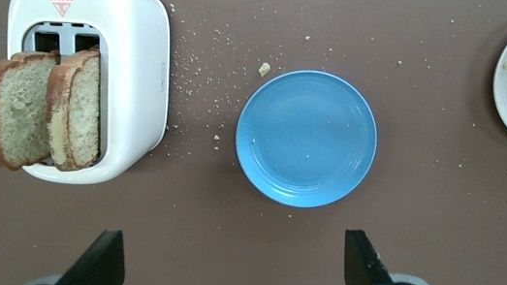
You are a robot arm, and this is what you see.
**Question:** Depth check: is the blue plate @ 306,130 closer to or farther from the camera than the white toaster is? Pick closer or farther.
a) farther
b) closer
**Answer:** a

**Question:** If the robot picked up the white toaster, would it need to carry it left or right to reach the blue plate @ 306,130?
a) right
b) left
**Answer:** a

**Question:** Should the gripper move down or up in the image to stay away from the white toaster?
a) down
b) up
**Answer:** a

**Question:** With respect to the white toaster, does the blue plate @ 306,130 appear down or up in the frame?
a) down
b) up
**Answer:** a

